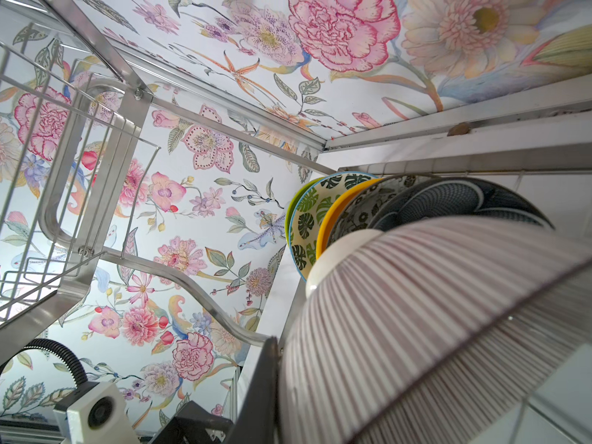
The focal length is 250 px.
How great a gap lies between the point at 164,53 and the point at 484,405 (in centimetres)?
72.4

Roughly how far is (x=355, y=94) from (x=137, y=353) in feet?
2.968

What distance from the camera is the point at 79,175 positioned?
63.2 cm

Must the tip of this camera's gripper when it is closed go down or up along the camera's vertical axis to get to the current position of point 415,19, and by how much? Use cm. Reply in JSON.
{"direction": "up", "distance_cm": 21.9}

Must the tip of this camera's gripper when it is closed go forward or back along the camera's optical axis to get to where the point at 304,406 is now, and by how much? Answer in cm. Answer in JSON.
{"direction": "back", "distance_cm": 3.7}

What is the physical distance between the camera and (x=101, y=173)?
0.277m

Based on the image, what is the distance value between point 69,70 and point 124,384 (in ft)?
2.821

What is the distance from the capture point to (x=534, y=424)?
0.160 m

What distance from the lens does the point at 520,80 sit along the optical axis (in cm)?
23.9

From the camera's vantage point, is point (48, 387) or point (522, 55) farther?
point (48, 387)

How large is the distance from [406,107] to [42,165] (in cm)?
85.6

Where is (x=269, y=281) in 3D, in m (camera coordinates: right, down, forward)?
(-0.090, 0.182, 0.827)

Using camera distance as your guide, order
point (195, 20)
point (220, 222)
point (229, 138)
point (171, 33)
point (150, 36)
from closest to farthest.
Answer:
1. point (195, 20)
2. point (171, 33)
3. point (150, 36)
4. point (229, 138)
5. point (220, 222)

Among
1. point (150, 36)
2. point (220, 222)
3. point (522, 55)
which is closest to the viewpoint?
point (522, 55)

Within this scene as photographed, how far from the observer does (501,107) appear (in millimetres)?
257

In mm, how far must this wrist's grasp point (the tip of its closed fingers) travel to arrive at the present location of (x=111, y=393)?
229

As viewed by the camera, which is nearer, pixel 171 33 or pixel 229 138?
pixel 171 33

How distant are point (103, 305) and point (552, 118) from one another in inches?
38.49

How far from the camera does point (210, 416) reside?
0.828 ft

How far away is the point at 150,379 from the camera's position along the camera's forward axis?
79.7 centimetres

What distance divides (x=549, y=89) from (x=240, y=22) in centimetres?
35.2

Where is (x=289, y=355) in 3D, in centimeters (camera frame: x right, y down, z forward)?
(-0.2, 3.5, 7.2)

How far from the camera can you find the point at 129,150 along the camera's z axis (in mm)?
289

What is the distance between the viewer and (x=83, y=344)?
28.56 inches

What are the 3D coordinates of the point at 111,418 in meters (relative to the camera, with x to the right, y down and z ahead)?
(-0.166, 0.165, 0.224)

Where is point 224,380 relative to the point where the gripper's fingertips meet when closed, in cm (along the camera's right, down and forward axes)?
(-24.2, 45.9, 76.3)
